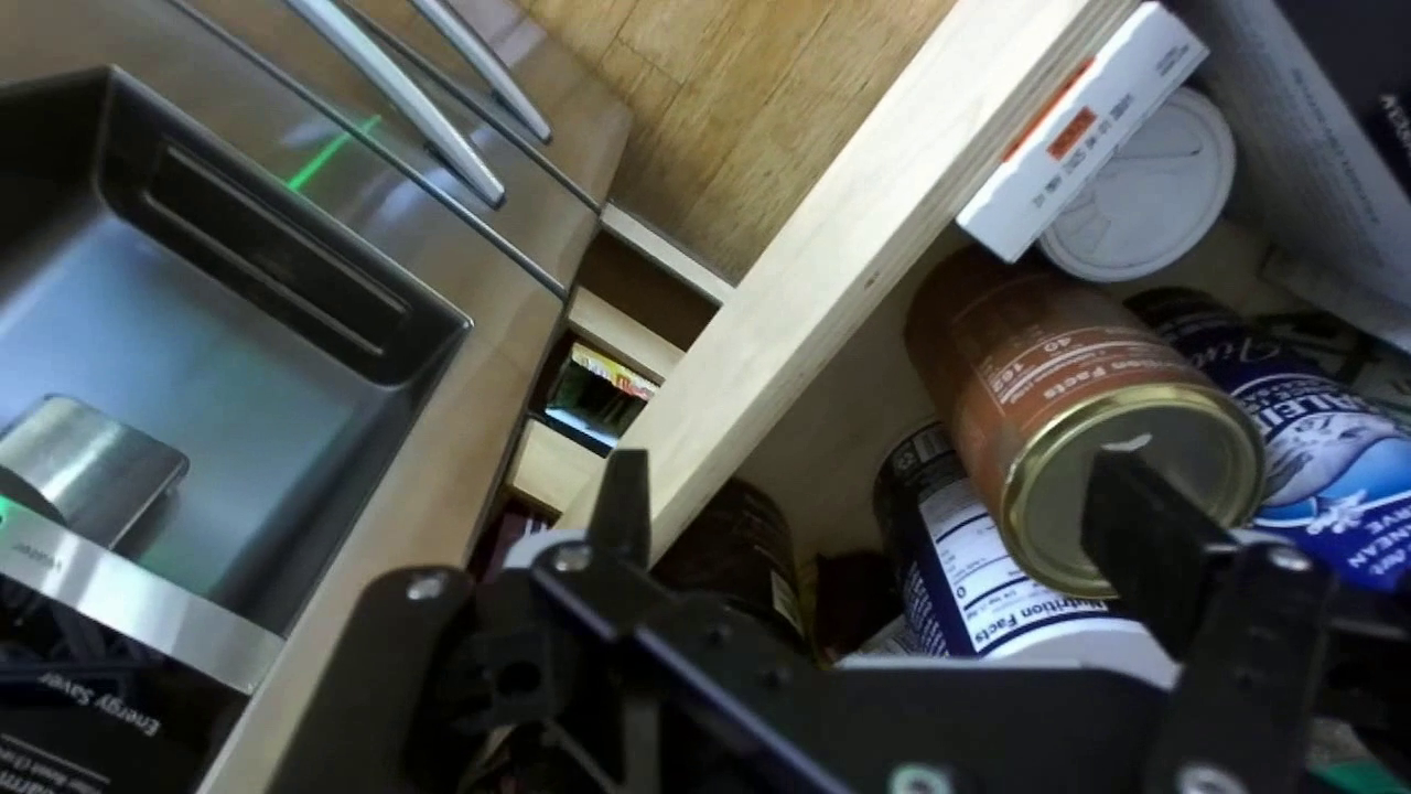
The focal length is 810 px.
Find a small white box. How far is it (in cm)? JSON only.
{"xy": [1153, 51], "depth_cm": 21.0}
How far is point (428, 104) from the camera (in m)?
0.661
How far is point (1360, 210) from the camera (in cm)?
22.7
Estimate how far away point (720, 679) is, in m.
0.086
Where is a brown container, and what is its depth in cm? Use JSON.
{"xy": [1055, 378], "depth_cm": 23.9}
